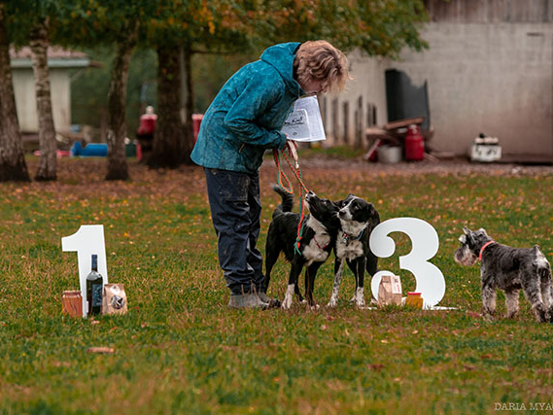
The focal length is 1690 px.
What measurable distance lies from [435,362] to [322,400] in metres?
1.91

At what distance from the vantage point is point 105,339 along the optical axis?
10733 millimetres

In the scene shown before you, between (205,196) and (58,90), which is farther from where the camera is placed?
(58,90)

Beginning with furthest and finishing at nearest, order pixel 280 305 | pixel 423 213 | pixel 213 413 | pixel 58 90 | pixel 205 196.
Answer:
pixel 58 90 > pixel 205 196 > pixel 423 213 > pixel 280 305 > pixel 213 413

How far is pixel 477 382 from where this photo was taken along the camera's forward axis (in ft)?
30.0

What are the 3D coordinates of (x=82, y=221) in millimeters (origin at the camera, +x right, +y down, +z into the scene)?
(-2900, 203, 25290)

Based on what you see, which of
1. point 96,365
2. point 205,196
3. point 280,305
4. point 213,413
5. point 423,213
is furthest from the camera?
point 205,196

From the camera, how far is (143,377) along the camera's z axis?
874 centimetres

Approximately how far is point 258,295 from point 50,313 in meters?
1.72

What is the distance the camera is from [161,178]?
131 feet

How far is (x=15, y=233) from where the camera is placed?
22321mm

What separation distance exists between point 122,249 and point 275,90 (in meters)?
8.37

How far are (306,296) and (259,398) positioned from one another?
16.5ft

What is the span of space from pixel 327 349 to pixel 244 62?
6760 centimetres

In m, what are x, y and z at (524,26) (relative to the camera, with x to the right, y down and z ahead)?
(7.05, -5.14, 48.14)

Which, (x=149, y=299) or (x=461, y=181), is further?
(x=461, y=181)

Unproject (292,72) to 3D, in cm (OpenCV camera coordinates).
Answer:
(11, -96, 1199)

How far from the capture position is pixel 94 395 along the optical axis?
8.14 metres

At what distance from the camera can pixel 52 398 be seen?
26.4 feet

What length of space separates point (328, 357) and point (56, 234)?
13051 millimetres

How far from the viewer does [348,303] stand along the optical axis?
13781mm

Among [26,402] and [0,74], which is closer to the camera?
[26,402]

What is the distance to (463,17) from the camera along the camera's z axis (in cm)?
4839
